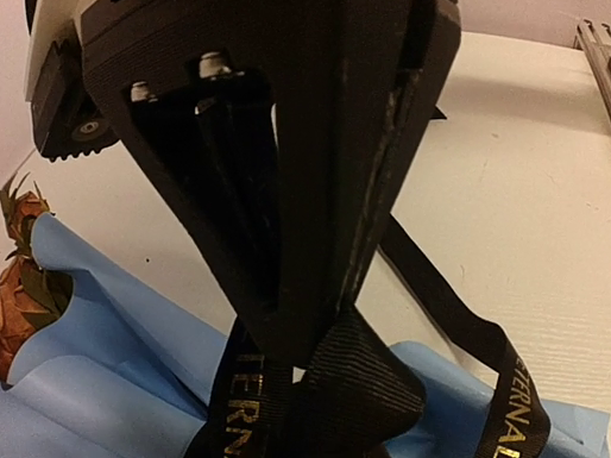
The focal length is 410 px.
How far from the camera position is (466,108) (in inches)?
14.40

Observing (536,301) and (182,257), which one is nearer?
(536,301)

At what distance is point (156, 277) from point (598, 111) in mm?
458

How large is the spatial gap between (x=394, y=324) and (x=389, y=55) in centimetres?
21.7

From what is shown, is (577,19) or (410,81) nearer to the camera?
(410,81)

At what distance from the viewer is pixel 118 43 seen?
0.203 ft

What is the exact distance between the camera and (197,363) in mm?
175

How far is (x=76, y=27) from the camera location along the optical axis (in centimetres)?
9.6

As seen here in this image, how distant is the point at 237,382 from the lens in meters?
0.097

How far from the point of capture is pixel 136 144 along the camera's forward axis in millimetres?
74

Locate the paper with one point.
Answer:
(77, 420)

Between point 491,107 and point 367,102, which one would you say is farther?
point 491,107

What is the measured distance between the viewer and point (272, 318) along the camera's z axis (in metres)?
0.081

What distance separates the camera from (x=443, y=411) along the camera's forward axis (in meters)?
0.154

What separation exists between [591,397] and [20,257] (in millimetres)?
376

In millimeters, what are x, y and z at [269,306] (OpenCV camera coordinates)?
(-7, 16, 82)

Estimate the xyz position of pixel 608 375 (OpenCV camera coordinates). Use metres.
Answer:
(0.188, 0.091, 0.191)

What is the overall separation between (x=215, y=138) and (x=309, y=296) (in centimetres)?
3.8
